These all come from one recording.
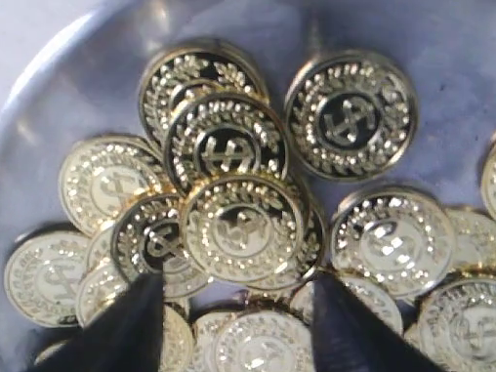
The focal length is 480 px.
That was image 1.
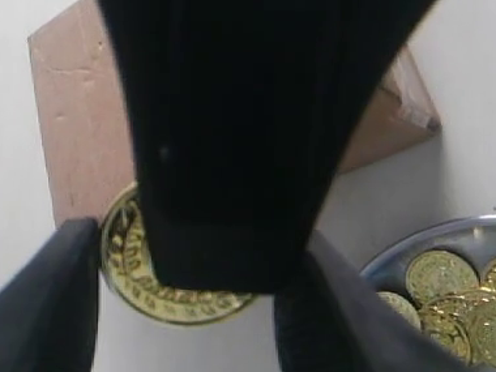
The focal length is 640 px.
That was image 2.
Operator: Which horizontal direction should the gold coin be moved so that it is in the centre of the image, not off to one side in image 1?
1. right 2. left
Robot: 2. left
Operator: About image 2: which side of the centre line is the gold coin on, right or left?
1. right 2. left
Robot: 1. right
